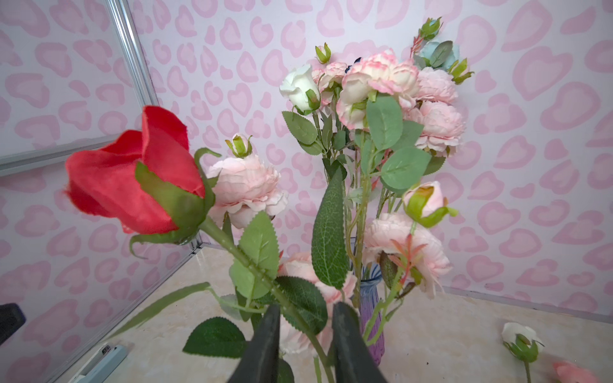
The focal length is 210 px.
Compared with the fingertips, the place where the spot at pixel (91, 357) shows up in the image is lower.
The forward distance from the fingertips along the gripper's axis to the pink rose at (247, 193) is 86 millimeters.
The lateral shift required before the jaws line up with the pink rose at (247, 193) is 42 millimeters to the left.
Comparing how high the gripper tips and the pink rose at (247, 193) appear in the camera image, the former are lower.
